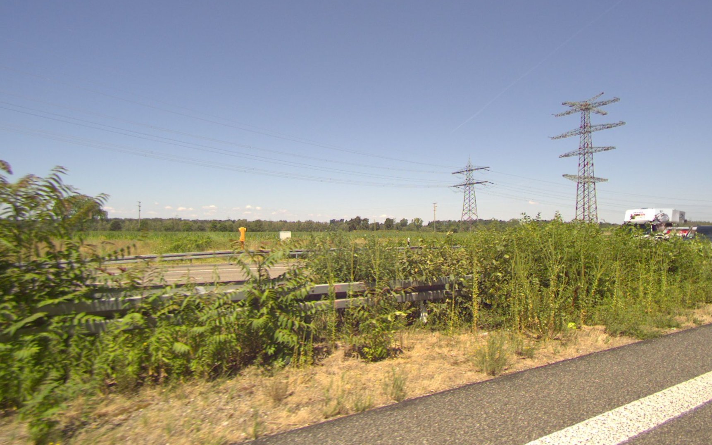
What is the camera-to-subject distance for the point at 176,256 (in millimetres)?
3770

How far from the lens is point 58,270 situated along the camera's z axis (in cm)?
364

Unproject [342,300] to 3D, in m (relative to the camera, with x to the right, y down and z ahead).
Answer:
(-0.17, 0.91, 4.95)

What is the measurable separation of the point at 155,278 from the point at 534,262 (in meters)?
5.41

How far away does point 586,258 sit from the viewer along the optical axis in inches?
257

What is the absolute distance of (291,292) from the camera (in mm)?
4367

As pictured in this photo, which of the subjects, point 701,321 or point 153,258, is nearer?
point 153,258

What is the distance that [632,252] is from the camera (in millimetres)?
7944

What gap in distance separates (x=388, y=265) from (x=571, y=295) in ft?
9.94

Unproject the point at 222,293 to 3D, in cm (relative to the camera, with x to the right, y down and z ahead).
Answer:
(-137, 70, 420)

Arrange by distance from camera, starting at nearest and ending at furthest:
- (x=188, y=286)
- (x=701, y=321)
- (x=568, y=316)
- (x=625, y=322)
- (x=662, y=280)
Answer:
(x=188, y=286), (x=568, y=316), (x=625, y=322), (x=701, y=321), (x=662, y=280)

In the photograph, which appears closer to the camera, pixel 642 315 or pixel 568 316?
pixel 568 316

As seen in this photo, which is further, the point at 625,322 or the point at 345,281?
the point at 625,322

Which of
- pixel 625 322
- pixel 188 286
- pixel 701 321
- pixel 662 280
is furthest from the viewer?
pixel 662 280

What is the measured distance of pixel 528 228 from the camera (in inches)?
284

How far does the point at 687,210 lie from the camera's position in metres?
36.4

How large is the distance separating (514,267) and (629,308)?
202 cm

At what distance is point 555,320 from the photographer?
5335 mm

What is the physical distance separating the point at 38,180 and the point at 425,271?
424cm

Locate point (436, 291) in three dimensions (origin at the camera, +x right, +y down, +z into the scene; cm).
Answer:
(114, 95, 578)

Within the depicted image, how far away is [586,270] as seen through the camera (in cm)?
655

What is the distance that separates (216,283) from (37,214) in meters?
1.74

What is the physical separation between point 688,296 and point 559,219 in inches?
132
